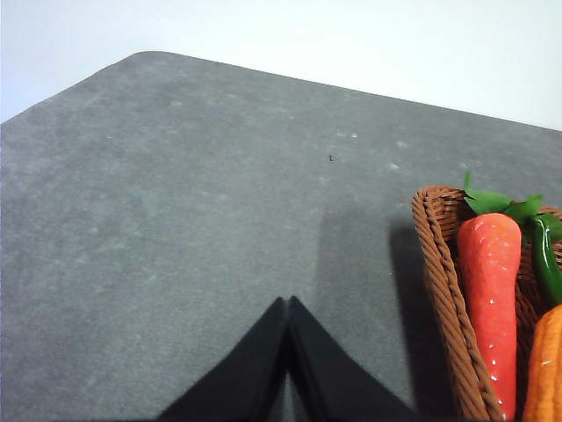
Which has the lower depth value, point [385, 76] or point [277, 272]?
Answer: point [277, 272]
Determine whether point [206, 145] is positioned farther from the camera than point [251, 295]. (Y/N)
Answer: Y
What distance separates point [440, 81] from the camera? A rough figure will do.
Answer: 70 centimeters
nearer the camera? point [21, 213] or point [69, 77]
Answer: point [21, 213]
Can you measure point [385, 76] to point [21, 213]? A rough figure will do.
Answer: 59 centimeters
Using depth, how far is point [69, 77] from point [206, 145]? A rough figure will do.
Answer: 49 centimeters
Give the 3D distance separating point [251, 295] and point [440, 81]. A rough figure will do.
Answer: 58 centimeters
